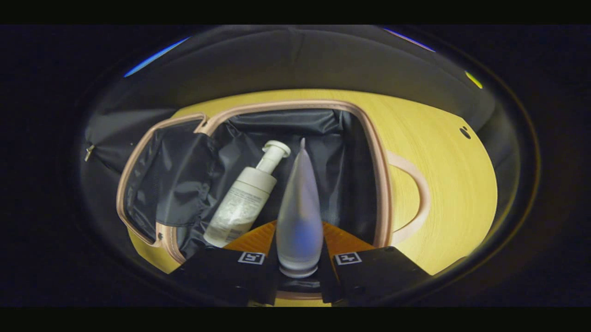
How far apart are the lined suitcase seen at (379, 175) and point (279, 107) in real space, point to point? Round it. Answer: 17 cm or so.
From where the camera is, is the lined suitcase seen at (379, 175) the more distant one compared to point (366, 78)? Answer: no
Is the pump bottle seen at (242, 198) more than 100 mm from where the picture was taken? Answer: yes
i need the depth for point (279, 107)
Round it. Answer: I'd say 20 cm.
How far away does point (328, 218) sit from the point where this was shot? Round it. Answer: Its depth is about 16 cm.
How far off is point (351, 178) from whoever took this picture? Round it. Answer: About 17 cm.
